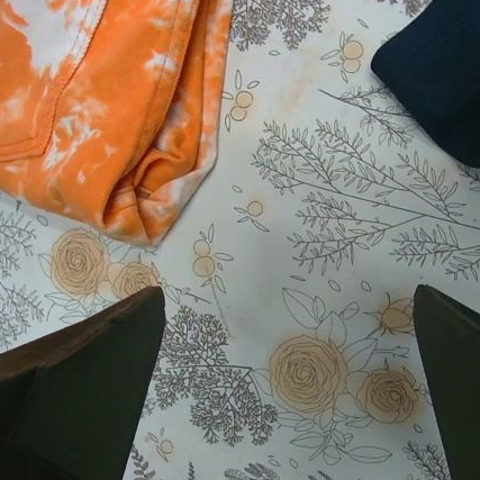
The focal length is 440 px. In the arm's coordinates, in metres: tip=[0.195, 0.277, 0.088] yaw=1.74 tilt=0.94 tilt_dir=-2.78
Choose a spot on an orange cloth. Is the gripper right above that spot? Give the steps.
Orange cloth: pixel (79, 75)
Where the gripper would land: (329, 286)
Offset right in the image ~ -0.116 m
Offset up in the image ~ 0.103 m
Image right, in the arm's axes = (cos(yaw), sin(yaw)) = (cos(1.74), sin(1.74)) = (-0.168, 0.986)
Image up, in the arm's axes = (-sin(yaw), cos(yaw)) = (-0.986, -0.168)
Move = offset right * image right + offset up * image up = -0.116 * (-0.168, 0.986) + 0.103 * (-0.986, -0.168) = (-0.082, -0.132) m
New position = tip + move = (0.195, 0.277) + (-0.082, -0.132) = (0.113, 0.145) m
Length of the move = sqrt((-0.082)**2 + (-0.132)**2) = 0.155 m
Lined up (within 0.02 m)? 0.155 >= 0.02, so no
